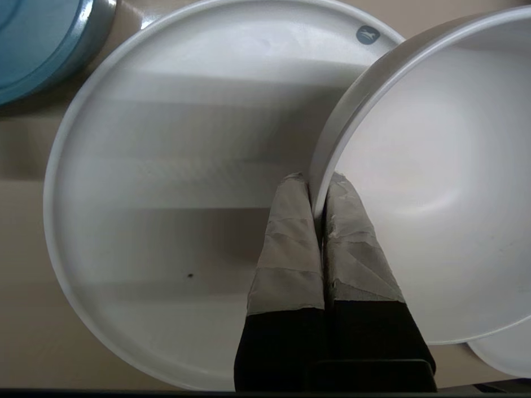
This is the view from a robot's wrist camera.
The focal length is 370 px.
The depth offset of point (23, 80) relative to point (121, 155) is -4.3cm.
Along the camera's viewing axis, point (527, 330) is 28.4cm out.
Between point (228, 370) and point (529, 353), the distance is 24.8cm.
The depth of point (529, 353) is 28.8cm.
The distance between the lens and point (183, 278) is 21.5cm.
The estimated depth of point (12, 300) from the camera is 20.8cm.
